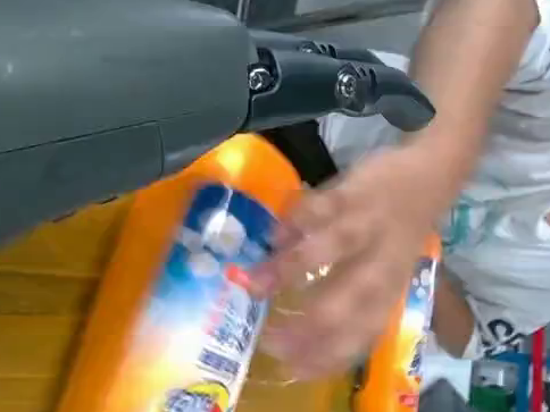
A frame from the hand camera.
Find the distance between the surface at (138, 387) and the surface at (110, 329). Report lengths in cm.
3.0 centimeters.

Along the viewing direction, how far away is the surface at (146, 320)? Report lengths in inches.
8.7 inches.

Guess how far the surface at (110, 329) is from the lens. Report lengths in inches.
8.9 inches.

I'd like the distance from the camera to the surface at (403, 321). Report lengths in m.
0.499 meters.

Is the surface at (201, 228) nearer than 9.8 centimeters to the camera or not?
Nope.

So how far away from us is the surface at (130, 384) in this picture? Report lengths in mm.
215 millimeters.

